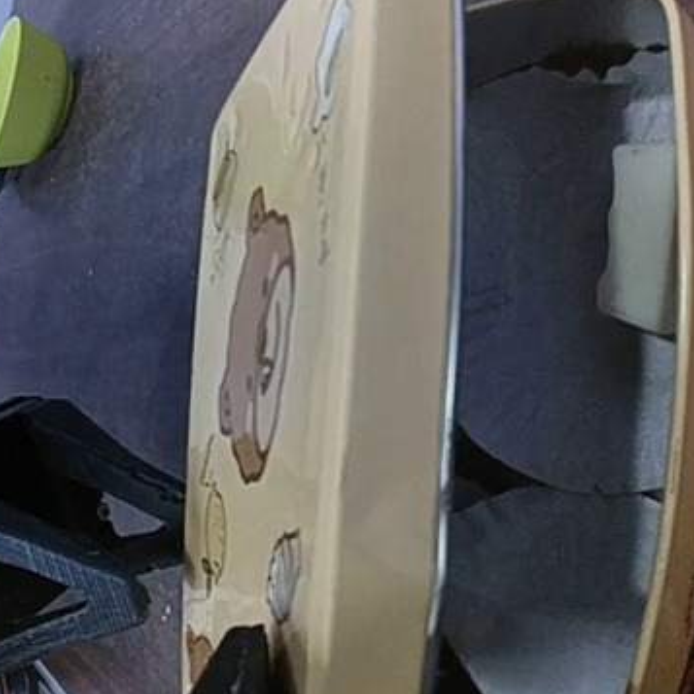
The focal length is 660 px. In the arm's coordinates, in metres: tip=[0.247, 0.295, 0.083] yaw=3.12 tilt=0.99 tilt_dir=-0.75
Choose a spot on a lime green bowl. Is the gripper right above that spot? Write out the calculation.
Lime green bowl: pixel (28, 90)
Where the gripper would land: (558, 570)
Gap right in the picture ≈ -0.319 m
Gap up in the picture ≈ 0.245 m
Picture right, in the arm's axes = (cos(yaw), sin(yaw)) = (cos(3.12), sin(3.12)) = (-1.000, 0.022)
Picture up, in the arm's axes = (-sin(yaw), cos(yaw)) = (-0.022, -1.000)
Move = gap right * picture right + gap up * picture up = -0.319 * (-1.000, 0.022) + 0.245 * (-0.022, -1.000) = (0.314, -0.252) m
Target = tip + move = (0.247, 0.295) + (0.314, -0.252) = (0.561, 0.043) m
Length of the move = sqrt(0.314^2 + (-0.252)^2) = 0.403 m
Lined up (within 0.02 m)? 0.403 >= 0.02, so no
